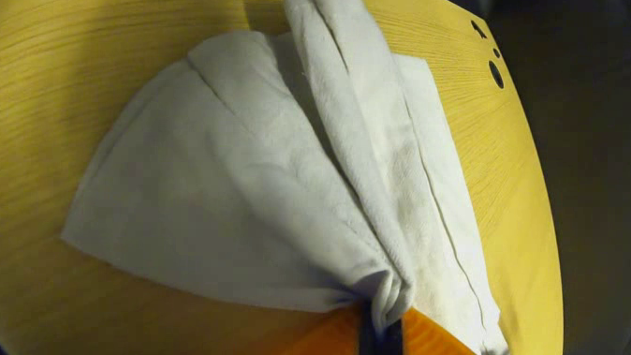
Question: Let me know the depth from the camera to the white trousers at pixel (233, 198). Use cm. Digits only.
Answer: 10.7

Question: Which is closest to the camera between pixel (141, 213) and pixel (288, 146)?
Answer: pixel (141, 213)

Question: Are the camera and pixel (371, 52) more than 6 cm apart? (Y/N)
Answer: Y

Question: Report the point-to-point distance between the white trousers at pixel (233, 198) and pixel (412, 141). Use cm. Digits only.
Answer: 11.0

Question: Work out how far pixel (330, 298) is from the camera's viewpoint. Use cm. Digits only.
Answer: 12.0

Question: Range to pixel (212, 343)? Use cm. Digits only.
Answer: 9.5

